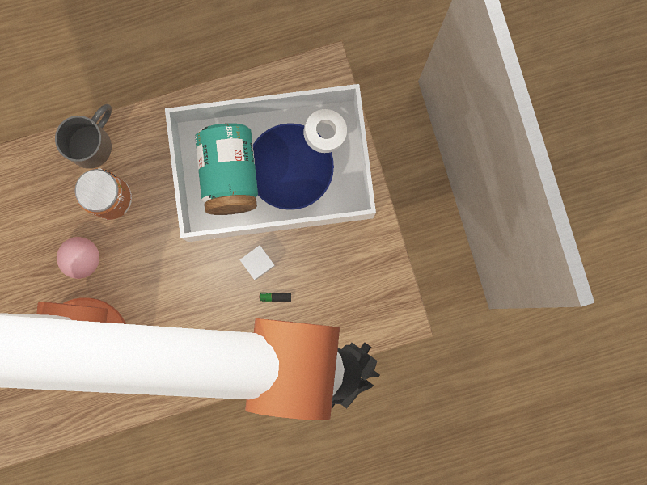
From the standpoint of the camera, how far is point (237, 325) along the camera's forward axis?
2168 millimetres

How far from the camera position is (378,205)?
85.75 inches

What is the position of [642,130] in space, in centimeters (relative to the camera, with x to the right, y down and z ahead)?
(70.0, -24.6, 296.1)

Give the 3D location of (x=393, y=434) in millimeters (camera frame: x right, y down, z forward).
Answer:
(152, 416, 2925)

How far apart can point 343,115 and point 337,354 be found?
59.0 cm

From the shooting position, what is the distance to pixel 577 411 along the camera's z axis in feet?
9.608

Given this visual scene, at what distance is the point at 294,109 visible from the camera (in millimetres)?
2183

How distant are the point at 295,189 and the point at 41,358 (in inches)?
29.61

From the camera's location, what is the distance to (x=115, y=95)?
296.3cm

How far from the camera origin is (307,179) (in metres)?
2.173

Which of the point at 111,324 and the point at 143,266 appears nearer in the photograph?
the point at 111,324

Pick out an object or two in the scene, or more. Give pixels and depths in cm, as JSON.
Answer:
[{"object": "jar", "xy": [103, 194], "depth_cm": 203.7}, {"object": "block", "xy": [257, 263], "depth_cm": 213.4}]

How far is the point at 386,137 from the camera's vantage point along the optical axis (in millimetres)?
2959

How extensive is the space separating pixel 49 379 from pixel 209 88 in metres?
0.793

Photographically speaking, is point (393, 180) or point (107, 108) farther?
point (393, 180)

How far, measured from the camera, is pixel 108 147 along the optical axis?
215.5 centimetres

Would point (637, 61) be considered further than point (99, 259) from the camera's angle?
Yes

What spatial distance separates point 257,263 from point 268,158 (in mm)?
174
